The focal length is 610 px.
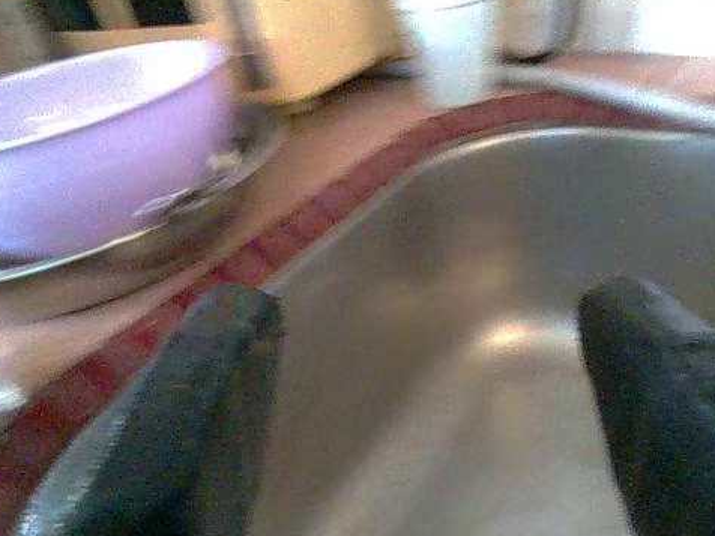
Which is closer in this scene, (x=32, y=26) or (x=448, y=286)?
(x=448, y=286)

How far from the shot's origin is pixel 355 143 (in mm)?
298

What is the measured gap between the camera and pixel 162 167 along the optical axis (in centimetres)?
21.9

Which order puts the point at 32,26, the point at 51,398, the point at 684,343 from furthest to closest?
1. the point at 32,26
2. the point at 51,398
3. the point at 684,343

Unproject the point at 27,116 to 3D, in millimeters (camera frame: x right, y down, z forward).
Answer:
(-152, -70, 286)

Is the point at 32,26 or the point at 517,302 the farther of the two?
the point at 32,26

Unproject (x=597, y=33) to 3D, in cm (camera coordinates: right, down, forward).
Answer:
(13.4, -13.1, 33.1)

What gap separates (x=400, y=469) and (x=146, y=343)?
144 mm

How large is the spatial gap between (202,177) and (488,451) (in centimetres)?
18.6

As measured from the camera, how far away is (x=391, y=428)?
0.297m

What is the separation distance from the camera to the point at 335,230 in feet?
0.838

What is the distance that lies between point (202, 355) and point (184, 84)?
0.166 m

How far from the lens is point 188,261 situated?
0.738ft

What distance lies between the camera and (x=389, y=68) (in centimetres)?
35.4

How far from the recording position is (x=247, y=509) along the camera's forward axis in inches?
3.01

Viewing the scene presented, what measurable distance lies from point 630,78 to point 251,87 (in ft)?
0.641

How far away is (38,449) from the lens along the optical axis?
17.4 cm

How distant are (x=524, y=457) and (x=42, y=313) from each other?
218mm

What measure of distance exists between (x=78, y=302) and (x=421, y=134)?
171 mm

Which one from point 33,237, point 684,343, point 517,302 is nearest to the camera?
point 684,343

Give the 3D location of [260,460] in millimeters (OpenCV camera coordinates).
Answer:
(-13, 26, 84)

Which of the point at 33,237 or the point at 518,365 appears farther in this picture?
the point at 518,365

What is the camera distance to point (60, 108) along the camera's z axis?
289mm
